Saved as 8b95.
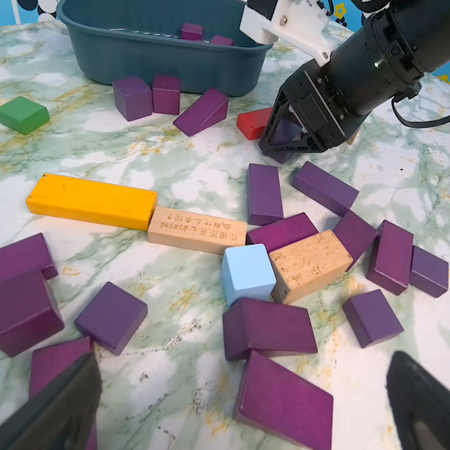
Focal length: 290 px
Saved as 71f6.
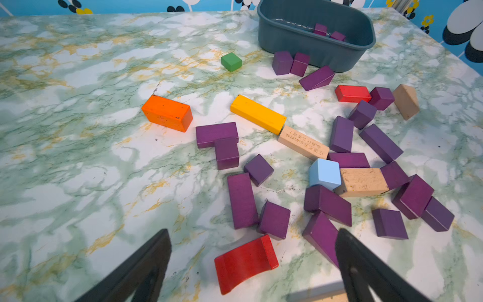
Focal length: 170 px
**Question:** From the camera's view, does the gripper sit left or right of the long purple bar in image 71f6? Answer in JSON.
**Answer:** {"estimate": "left"}

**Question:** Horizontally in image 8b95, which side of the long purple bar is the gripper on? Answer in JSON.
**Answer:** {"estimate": "left"}

